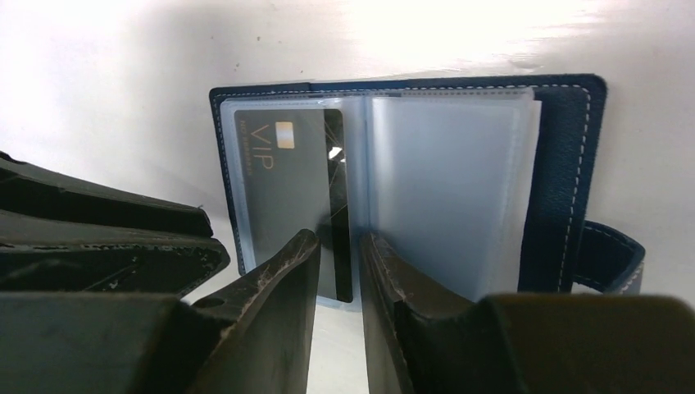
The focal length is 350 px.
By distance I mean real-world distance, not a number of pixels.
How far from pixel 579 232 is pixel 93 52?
27.2 cm

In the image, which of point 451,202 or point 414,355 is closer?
point 414,355

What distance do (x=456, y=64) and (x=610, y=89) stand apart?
0.153 feet

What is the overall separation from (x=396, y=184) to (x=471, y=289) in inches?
1.85

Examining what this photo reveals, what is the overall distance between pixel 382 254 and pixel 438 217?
0.095 ft

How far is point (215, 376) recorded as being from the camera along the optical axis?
0.150 feet

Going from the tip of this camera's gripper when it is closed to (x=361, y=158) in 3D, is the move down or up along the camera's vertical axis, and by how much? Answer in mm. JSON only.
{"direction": "up", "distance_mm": 33}

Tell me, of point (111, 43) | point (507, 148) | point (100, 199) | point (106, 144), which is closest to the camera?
point (507, 148)

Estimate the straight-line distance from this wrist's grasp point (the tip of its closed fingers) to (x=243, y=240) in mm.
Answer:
61

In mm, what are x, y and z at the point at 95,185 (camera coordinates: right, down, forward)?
(-111, -4, 156)

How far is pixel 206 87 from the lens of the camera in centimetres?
18.1

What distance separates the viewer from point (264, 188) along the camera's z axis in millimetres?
165

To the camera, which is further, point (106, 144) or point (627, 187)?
point (106, 144)

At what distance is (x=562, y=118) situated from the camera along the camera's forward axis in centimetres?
10.5

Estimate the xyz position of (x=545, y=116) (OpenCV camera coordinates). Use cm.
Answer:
(6.0, -2.4, 10.6)

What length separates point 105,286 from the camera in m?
0.131

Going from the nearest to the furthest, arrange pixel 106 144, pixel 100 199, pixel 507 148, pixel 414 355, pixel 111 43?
pixel 414 355
pixel 507 148
pixel 100 199
pixel 111 43
pixel 106 144

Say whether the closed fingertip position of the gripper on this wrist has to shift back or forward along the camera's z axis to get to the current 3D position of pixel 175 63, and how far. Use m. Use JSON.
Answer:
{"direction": "forward", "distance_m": 0.037}

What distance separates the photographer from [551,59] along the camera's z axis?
0.359ft

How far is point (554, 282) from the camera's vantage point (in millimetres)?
117

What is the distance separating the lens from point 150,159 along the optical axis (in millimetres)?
222

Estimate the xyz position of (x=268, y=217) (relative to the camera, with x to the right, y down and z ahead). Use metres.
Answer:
(-0.036, 0.011, 0.169)

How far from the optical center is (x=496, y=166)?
11.2 cm

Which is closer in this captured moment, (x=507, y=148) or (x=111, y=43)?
(x=507, y=148)

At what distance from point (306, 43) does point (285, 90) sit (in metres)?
0.022

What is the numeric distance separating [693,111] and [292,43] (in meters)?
0.137

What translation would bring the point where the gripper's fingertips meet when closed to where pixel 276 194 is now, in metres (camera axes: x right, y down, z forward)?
(-0.029, -0.018, 0.013)
